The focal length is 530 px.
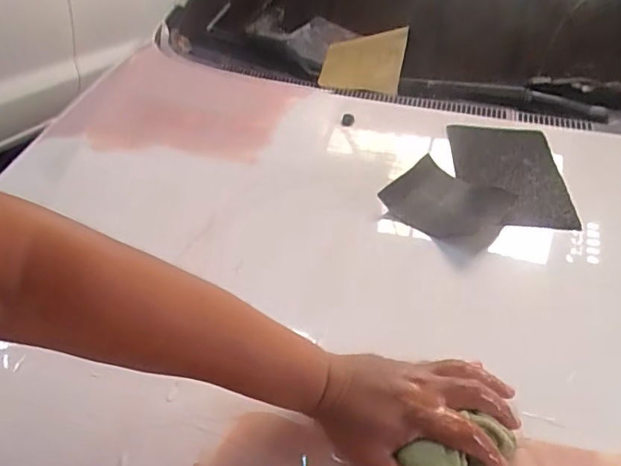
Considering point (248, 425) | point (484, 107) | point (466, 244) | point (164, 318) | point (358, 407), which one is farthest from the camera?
point (484, 107)

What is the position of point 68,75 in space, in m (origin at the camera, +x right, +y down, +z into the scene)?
(-1.026, -0.666, 2.247)

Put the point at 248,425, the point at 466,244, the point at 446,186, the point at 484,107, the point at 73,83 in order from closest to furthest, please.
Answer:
the point at 248,425 < the point at 466,244 < the point at 446,186 < the point at 484,107 < the point at 73,83

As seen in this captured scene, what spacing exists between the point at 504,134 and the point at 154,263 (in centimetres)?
61.9

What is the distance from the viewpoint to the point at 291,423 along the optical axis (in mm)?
470

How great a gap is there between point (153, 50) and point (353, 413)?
91.4cm

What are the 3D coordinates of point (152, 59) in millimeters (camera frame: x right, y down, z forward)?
(-325, -356, 1089)

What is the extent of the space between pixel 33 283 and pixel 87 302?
35mm

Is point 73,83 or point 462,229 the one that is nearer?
point 462,229

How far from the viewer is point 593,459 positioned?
0.431 m

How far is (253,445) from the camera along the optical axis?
458 mm

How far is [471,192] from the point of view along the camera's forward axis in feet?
2.285

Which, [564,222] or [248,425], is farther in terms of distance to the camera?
[564,222]

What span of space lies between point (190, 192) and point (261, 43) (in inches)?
20.26

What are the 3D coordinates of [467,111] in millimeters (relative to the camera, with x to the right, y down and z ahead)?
(265, -206, 901)

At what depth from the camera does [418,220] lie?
2.172 feet

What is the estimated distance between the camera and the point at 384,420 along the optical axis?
1.366ft

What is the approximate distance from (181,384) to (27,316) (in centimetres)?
21.0

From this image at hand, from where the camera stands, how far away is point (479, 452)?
1.314 ft

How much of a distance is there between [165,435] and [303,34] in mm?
864

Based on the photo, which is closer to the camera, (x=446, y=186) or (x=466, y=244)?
(x=466, y=244)

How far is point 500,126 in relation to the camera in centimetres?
84.3

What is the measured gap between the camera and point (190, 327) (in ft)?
1.222
